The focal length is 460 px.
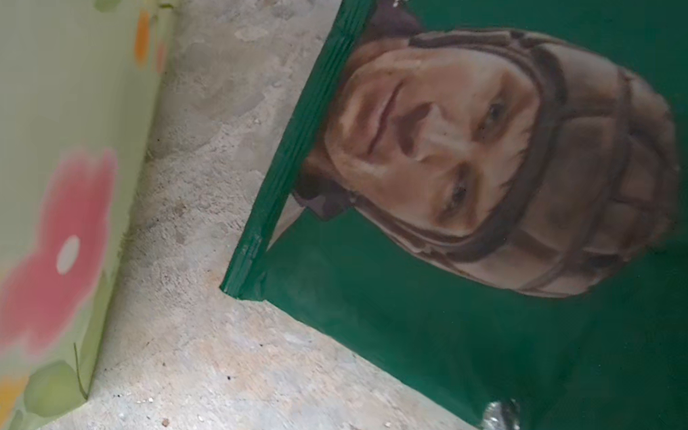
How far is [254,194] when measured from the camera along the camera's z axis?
0.205 meters

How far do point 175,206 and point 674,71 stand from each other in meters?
0.183

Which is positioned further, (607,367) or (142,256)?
(142,256)

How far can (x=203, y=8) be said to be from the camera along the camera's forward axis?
0.225 m

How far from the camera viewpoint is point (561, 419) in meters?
0.159

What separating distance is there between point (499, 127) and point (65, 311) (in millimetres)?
161

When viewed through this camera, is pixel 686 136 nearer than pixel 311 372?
Yes

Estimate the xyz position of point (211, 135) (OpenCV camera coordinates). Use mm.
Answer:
(-65, -36, 214)

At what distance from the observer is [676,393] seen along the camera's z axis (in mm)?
154

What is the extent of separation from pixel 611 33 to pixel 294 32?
11.3 cm

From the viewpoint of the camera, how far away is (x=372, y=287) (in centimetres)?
16.8

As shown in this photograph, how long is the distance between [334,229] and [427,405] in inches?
2.72

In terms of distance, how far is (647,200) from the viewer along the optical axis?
0.162 m

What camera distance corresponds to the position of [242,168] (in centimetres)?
20.8

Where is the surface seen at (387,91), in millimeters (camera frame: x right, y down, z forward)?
(13, -41, 173)

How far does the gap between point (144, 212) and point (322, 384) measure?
0.380 feet

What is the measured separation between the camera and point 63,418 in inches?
8.19

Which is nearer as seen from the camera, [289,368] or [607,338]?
[607,338]

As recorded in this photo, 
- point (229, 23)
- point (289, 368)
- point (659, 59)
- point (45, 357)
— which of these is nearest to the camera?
point (45, 357)

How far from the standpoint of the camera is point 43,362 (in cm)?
14.4

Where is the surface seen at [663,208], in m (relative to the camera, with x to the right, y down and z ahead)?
(0.086, -0.002, 0.162)

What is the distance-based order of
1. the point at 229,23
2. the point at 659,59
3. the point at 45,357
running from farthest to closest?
the point at 229,23 > the point at 659,59 > the point at 45,357

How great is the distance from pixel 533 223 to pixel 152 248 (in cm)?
15.8
